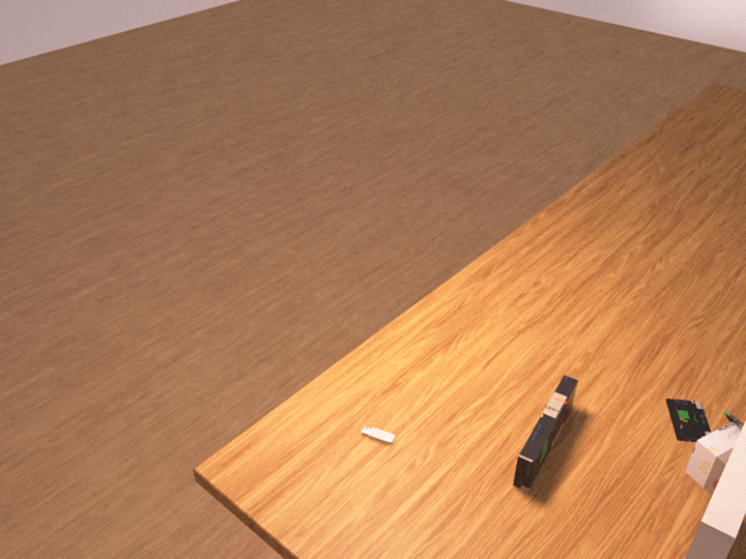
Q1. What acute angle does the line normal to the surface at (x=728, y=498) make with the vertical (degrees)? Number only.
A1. 0

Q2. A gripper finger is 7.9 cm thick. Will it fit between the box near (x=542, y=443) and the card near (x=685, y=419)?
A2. Yes.

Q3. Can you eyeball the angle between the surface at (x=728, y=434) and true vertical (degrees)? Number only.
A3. 90

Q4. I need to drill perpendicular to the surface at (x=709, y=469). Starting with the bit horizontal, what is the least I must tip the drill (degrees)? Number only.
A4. 0

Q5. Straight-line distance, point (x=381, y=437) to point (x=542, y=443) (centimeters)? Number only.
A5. 23.2

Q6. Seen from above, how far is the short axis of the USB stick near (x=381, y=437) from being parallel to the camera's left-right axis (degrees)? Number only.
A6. 66

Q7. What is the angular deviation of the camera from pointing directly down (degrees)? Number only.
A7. 54

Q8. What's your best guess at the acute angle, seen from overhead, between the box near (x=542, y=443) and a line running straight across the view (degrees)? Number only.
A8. 59

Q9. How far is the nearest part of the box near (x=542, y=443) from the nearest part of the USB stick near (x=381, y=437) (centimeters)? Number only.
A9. 18.2

